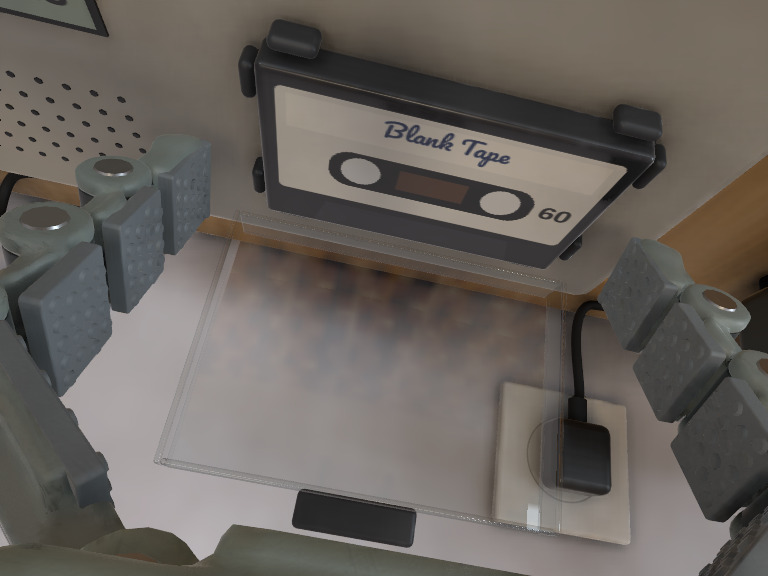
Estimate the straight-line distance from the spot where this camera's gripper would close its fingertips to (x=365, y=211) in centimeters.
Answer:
2.7

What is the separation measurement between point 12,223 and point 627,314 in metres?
0.140

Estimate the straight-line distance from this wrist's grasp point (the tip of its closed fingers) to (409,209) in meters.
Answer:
0.017

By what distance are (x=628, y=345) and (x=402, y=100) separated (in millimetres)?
85

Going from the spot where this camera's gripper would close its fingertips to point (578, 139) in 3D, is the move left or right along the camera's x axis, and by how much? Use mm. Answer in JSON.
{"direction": "right", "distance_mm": 38}

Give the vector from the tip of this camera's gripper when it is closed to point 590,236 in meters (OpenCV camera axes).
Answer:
(0.062, 0.000, 0.032)

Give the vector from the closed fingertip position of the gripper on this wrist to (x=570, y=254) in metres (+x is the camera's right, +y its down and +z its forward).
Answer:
(0.054, 0.007, 0.030)

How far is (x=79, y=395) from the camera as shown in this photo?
30.3 centimetres

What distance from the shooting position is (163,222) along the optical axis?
12.6 cm

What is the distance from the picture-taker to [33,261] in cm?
8.7

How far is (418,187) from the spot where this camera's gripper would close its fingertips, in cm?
1.2

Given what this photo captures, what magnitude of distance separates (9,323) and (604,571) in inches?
13.21

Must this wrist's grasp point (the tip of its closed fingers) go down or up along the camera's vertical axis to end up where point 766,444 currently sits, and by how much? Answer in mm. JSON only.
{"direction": "down", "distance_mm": 45}

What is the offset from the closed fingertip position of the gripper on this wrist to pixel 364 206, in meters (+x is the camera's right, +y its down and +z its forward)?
(-0.016, -0.008, 0.018)

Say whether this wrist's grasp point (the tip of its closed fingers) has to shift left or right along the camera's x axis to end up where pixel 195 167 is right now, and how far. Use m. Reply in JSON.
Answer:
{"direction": "left", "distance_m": 0.056}

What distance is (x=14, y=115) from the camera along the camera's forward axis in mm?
171

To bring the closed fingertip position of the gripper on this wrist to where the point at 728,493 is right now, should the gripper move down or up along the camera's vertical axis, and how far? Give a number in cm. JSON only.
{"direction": "down", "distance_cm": 5.6}

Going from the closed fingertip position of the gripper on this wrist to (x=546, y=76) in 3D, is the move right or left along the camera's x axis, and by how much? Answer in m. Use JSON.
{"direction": "right", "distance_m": 0.029}

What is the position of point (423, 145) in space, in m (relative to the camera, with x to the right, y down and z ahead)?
(0.010, -0.037, 0.136)

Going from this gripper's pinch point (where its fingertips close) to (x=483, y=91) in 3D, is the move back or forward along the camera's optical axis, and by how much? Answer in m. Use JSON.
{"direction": "back", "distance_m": 0.020}
